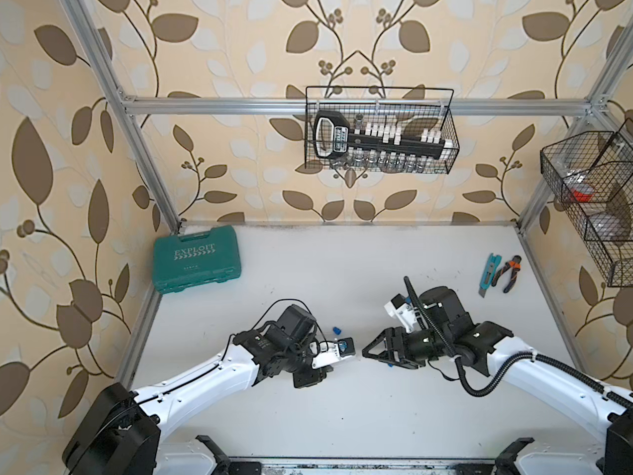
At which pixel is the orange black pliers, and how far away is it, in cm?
(514, 266), 109.9 cm
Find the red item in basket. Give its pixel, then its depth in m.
(580, 192), 0.821 m
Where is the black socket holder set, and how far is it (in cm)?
(333, 133), 85.1 cm
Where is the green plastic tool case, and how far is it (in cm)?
(185, 259), 107.4 cm
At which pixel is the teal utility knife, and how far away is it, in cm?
(488, 272), 109.3 cm
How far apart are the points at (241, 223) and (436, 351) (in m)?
0.803
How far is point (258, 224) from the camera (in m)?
1.241
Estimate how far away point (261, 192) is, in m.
1.173
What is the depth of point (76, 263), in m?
0.804
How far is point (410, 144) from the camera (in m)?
0.838
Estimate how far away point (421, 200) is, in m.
1.192
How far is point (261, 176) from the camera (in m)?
1.122
